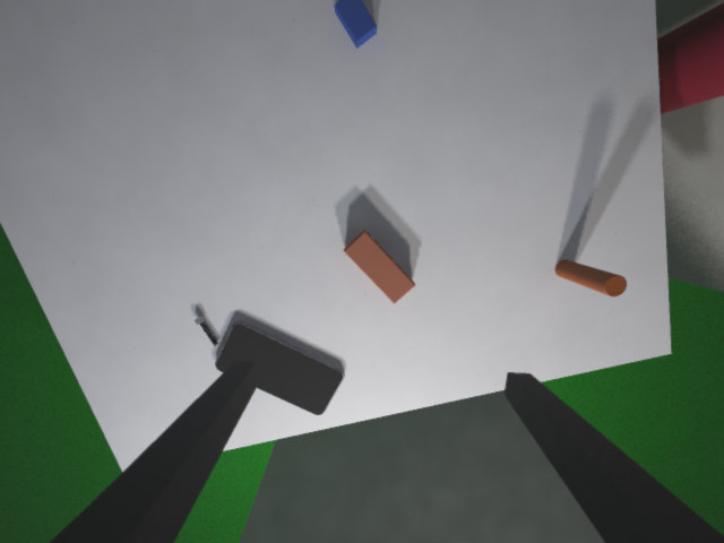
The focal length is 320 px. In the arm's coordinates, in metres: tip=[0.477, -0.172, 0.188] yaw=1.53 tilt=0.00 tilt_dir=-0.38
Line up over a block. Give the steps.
Block: at (379, 266)
Spot straight below the gripper: (369, 260)
Gap right in the picture ≈ 0.010 m
Gap up in the picture ≈ -0.007 m
Picture right, in the arm's axes = (cos(yaw), sin(yaw)) = (cos(1.53), sin(1.53)) = (0.041, 0.999)
Picture up, in the arm's axes = (-sin(yaw), cos(yaw)) = (-0.999, 0.041)
Move = gap right · picture right + gap up · picture up = 0.010 · (0.041, 0.999) + (-0.007) · (-0.999, 0.041) = (0.007, 0.010) m
Goal = tip + move = (0.477, -0.172) + (0.007, 0.010) = (0.484, -0.162) m
Length of the move = √(0.007² + 0.010²) = 0.012 m
Already lined up (within 0.02 m)? 0.012 < 0.02, so yes
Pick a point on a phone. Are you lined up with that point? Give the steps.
Phone: at (283, 368)
Spot straight below the gripper: (369, 260)
Gap right in the picture ≈ -0.093 m
Gap up in the picture ≈ -0.136 m
Picture right, in the arm's axes = (cos(yaw), sin(yaw)) = (cos(1.53), sin(1.53)) = (0.041, 0.999)
Picture up, in the arm's axes = (-sin(yaw), cos(yaw)) = (-0.999, 0.041)
Move = gap right · picture right + gap up · picture up = -0.093 · (0.041, 0.999) + (-0.136) · (-0.999, 0.041) = (0.132, -0.098) m
Goal = tip + move = (0.477, -0.172) + (0.132, -0.098) = (0.609, -0.270) m
Length of the move = √(0.132² + (-0.098)²) = 0.164 m
Lined up (within 0.02 m)? 0.164 ≥ 0.02, so no
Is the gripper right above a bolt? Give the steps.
Bolt: at (206, 329)
Spot straight below the gripper: (369, 260)
Gap right in the picture ≈ -0.181 m
Gap up in the picture ≈ -0.093 m
Picture right, in the arm's axes = (cos(yaw), sin(yaw)) = (cos(1.53), sin(1.53)) = (0.041, 0.999)
Picture up, in the arm's axes = (-sin(yaw), cos(yaw)) = (-0.999, 0.041)
Move = gap right · picture right + gap up · picture up = -0.181 · (0.041, 0.999) + (-0.093) · (-0.999, 0.041) = (0.085, -0.185) m
Goal = tip + move = (0.477, -0.172) + (0.085, -0.185) = (0.562, -0.357) m
Length of the move = √(0.085² + (-0.185)²) = 0.204 m
Lined up (within 0.02 m)? 0.204 ≥ 0.02, so no
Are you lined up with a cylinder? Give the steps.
Cylinder: at (592, 277)
Spot straight below the gripper: (369, 260)
Gap right in the picture ≈ 0.207 m
Gap up in the picture ≈ 0.000 m
Picture right, in the arm's axes = (cos(yaw), sin(yaw)) = (cos(1.53), sin(1.53)) = (0.041, 0.999)
Picture up, in the arm's axes = (-sin(yaw), cos(yaw)) = (-0.999, 0.041)
Move = gap right · picture right + gap up · picture up = 0.207 · (0.041, 0.999) + 0.000 · (-0.999, 0.041) = (0.008, 0.207) m
Goal = tip + move = (0.477, -0.172) + (0.008, 0.207) = (0.485, 0.035) m
Length of the move = √(0.008² + 0.207²) = 0.207 m
Lined up (within 0.02 m)? 0.207 ≥ 0.02, so no
